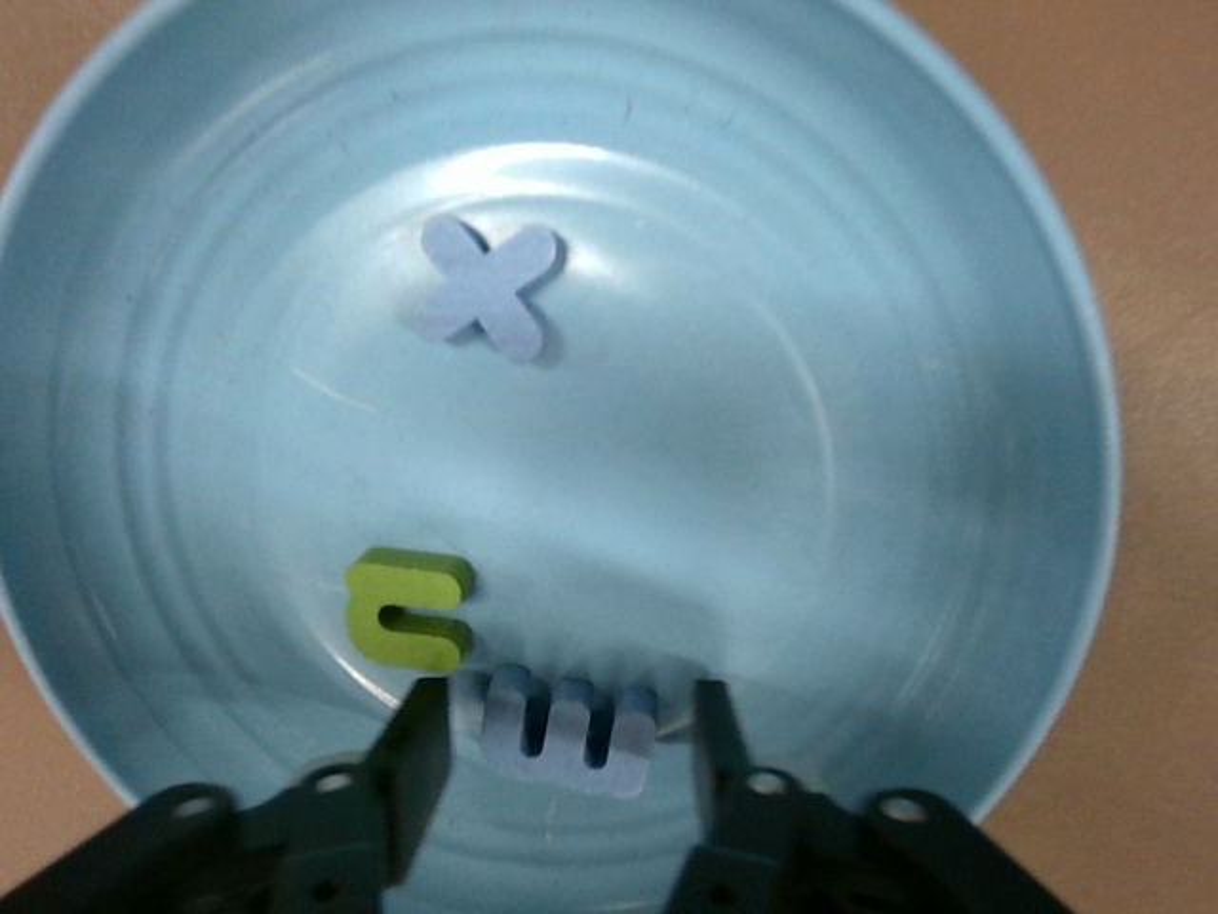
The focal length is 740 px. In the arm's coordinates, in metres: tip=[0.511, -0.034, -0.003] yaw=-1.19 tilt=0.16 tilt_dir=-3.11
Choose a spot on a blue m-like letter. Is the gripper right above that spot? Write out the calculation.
Blue m-like letter: at (569, 734)
Going straight down, the gripper lands at: (568, 744)
Offset right in the image ~ 0.001 m
Offset up in the image ~ 0.007 m
Image right, in the arm's axes = (cos(yaw), sin(yaw)) = (cos(-1.19), sin(-1.19)) = (0.372, -0.928)
Image up, in the arm's axes = (-sin(yaw), cos(yaw)) = (0.928, 0.372)
Move = offset right * image right + offset up * image up = 0.001 * (0.372, -0.928) + 0.007 * (0.928, 0.372) = (0.007, 0.002) m
New position = tip + move = (0.511, -0.034) + (0.007, 0.002) = (0.518, -0.032) m
Length of the move = sqrt(0.007**2 + 0.002**2) = 0.007 m
Lined up (within 0.02 m)? 0.007 < 0.02, so yes
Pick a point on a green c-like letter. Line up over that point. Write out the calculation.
Green c-like letter: at (370, 621)
Going straight down, the gripper lands at: (568, 744)
Offset right in the image ~ -0.038 m
Offset up in the image ~ 0.034 m
Image right, in the arm's axes = (cos(yaw), sin(yaw)) = (cos(-1.19), sin(-1.19)) = (0.372, -0.928)
Image up, in the arm's axes = (-sin(yaw), cos(yaw)) = (0.928, 0.372)
Move = offset right * image right + offset up * image up = -0.038 * (0.372, -0.928) + 0.034 * (0.928, 0.372) = (0.017, 0.048) m
New position = tip + move = (0.511, -0.034) + (0.017, 0.048) = (0.528, 0.014) m
Length of the move = sqrt(0.017**2 + 0.048**2) = 0.051 m
Already lined up (within 0.02 m)? 0.051 >= 0.02, so no
